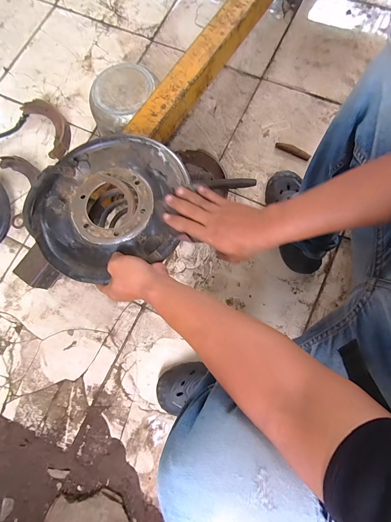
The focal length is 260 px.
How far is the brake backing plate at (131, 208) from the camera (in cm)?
43.7
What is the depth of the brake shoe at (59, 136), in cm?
83.1
